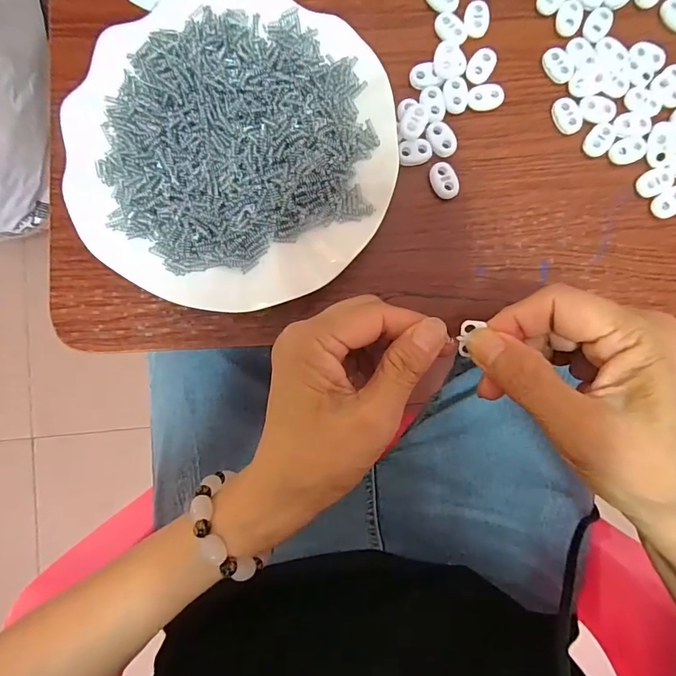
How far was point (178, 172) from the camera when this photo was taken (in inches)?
10.00

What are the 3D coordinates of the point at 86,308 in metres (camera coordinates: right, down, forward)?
(-0.153, -0.018, 0.268)

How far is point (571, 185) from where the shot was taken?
27.3cm

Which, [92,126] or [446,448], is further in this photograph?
[446,448]

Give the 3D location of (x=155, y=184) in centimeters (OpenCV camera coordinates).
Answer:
(-10.6, -8.9, 25.2)

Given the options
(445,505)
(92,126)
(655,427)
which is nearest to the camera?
(655,427)

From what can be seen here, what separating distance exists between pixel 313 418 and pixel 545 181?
21.1 centimetres

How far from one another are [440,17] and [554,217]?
0.477ft

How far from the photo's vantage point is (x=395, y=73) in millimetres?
277

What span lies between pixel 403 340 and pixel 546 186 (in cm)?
15.3

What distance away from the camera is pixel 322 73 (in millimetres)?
253

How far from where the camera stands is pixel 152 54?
248mm

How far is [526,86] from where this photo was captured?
10.77 inches

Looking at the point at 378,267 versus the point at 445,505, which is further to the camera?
the point at 445,505

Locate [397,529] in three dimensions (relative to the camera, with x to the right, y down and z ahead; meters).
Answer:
(0.050, 0.159, 0.369)

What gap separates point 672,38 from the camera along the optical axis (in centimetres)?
27.3

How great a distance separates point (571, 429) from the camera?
0.580ft

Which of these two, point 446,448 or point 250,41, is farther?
point 446,448

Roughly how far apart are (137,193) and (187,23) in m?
0.104

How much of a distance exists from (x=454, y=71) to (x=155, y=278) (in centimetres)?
22.0

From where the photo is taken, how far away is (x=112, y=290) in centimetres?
27.0

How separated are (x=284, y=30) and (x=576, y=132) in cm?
19.0

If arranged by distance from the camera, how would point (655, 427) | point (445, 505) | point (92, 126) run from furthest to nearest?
point (445, 505) > point (92, 126) > point (655, 427)
